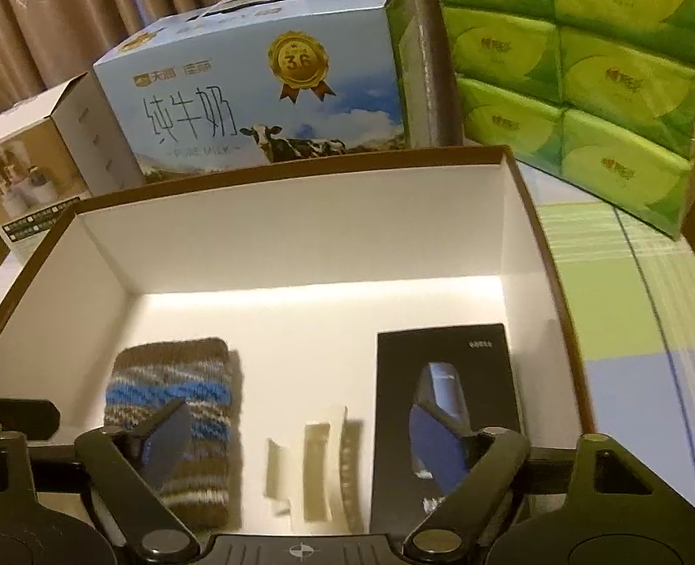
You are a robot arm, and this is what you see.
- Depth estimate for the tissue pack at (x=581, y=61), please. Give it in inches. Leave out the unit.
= 12.7
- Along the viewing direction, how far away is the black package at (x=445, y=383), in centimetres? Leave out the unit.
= 24.9
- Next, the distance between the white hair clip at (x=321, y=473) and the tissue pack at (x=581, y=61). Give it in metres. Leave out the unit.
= 0.371
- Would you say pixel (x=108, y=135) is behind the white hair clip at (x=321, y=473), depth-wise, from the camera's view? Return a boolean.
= True
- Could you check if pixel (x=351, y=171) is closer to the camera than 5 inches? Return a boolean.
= False
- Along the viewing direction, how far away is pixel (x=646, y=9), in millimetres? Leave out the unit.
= 238
